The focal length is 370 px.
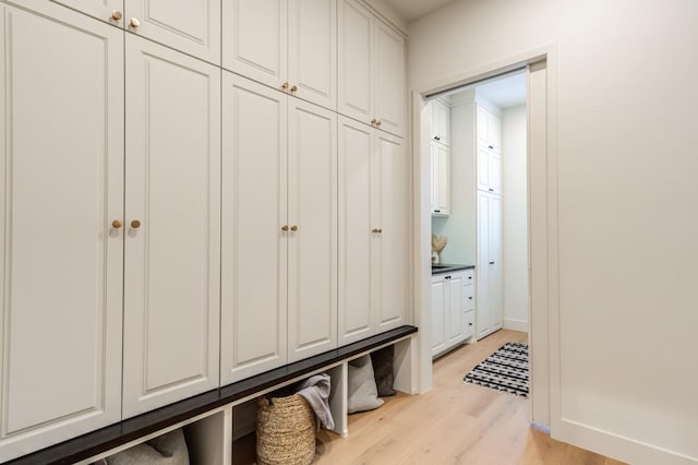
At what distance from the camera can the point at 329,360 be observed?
204 centimetres

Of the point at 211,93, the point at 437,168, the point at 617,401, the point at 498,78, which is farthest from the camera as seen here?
the point at 437,168

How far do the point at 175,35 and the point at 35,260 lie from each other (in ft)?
3.32

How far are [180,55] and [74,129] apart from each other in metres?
0.53

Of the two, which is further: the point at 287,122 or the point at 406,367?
the point at 406,367

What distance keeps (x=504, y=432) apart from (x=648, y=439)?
69 centimetres

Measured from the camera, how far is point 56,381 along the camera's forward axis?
4.03 ft

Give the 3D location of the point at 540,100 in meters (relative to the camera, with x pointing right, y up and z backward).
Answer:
(1.15, 0.79, -2.21)

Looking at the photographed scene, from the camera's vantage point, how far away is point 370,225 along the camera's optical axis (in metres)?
2.48

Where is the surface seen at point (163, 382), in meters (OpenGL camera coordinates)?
(-0.75, -0.60, -1.48)

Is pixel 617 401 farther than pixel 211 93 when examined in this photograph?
Yes

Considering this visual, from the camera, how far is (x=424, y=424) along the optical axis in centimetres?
227

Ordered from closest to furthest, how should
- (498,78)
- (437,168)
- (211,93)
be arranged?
1. (211,93)
2. (498,78)
3. (437,168)

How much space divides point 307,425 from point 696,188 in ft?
7.20

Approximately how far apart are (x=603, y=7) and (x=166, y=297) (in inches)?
103

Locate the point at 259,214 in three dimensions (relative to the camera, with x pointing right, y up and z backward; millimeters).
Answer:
(-445, 89, -1818)

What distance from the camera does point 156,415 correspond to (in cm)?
141

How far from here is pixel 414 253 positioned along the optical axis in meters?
2.76

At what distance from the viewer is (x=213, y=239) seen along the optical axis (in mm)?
1636

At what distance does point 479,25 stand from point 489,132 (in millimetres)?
2241

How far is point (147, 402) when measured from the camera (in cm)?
143

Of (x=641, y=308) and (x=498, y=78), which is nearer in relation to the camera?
(x=641, y=308)

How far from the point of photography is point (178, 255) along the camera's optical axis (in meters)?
1.53
